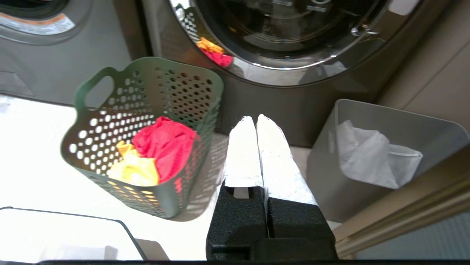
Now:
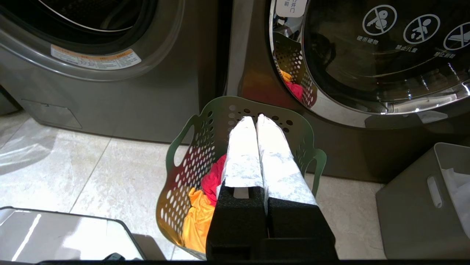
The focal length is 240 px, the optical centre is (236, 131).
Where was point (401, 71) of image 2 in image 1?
[287, 26]
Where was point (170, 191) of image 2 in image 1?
[84, 132]
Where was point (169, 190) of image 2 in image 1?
[83, 131]
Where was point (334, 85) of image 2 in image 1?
[237, 43]
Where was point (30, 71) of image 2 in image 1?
out of view
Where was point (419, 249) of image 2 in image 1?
[322, 196]
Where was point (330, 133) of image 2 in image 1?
[250, 94]
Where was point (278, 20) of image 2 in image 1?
out of view
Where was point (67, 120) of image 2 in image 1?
[19, 87]
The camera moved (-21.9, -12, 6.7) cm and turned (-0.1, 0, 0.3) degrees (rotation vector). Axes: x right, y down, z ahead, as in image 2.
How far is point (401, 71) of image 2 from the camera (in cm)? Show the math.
Same point in image 1: (287, 26)
Lens distortion: small
With the camera's turn undone = (287, 26) rotated by (0.1, 0, -0.3) degrees = (286, 25)
Shift in x = 286 − 401 = -115 px
Pixels from centre = 286 − 236 = 50 px
Depth = (focal length × move right − pixels from centre × move ahead) / shift = (240 × (-21.9) − 50 × 6.7) / (-115) = (-5256 − 335) / (-115) = -5591 / (-115) = 48.6 cm
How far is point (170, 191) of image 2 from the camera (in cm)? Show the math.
Same point in image 1: (84, 132)
Lens distortion: small
With the camera's turn undone = (84, 132) rotated by (0.1, 0, -0.3) degrees = (84, 132)
Shift in x = 84 − 170 = -86 px
Pixels from centre = 84 − 236 = -152 px
Depth = (focal length × move right − pixels from centre × move ahead) / shift = (240 × (-21.9) − (-152) × 6.7) / (-86) = (-5256 − (-1018.4)) / (-86) = -4237.6 / (-86) = 49.3 cm
